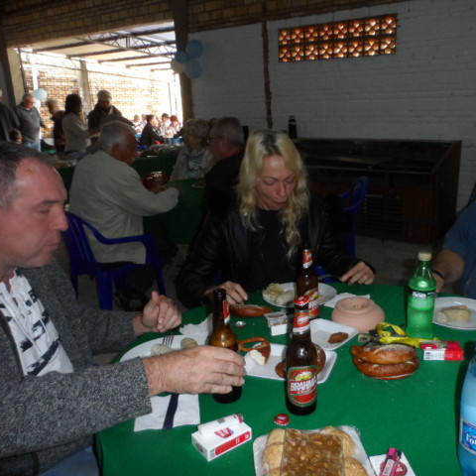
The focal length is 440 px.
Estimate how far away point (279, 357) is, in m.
1.007
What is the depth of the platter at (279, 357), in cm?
102.2
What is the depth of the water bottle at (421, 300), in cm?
115.0
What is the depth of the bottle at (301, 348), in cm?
85.8
